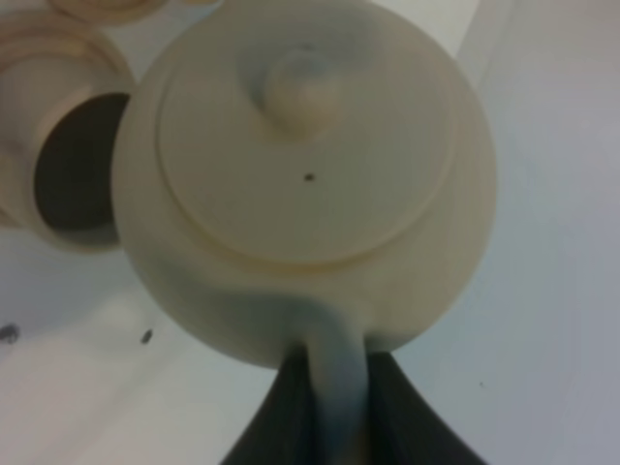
Would the point at 91,22 be farther from the viewpoint than the point at 524,237? -> no
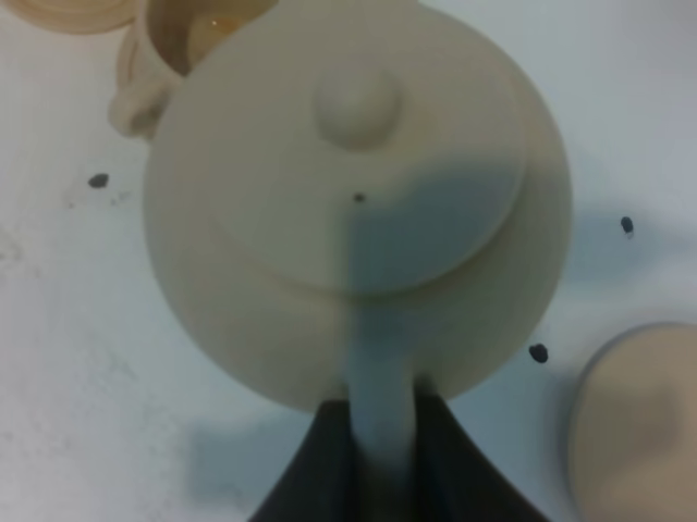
Would the point at 131,87 be farther from the viewpoint than the point at 680,429? -> no
